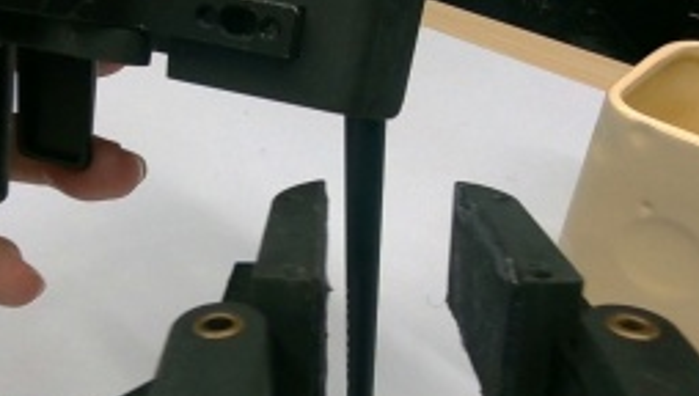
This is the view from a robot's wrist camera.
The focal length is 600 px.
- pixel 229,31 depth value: 9 cm.
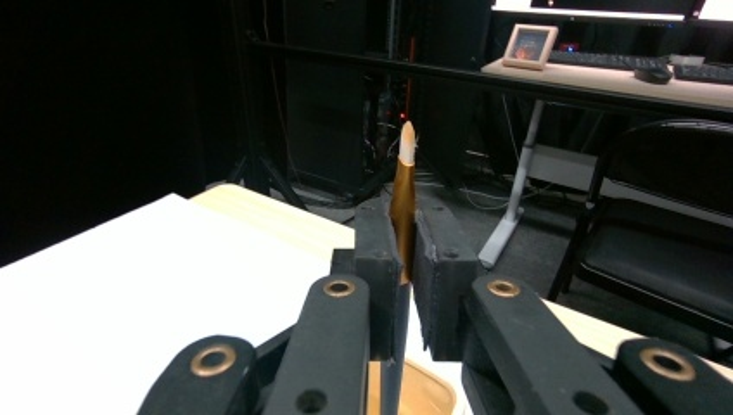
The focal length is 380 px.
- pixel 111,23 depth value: 113 cm.
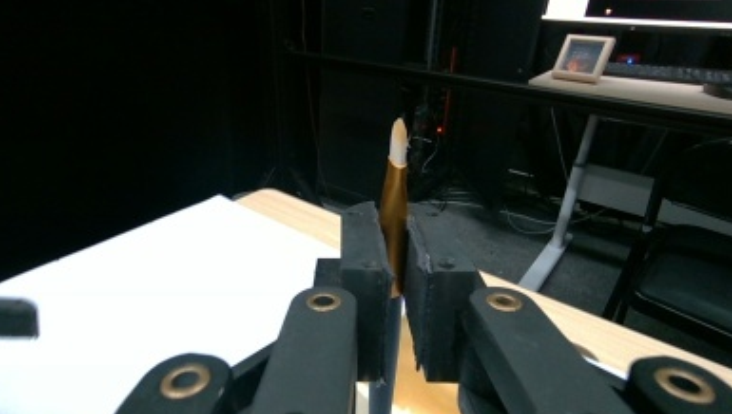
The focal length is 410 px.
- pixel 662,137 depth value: 157 cm.
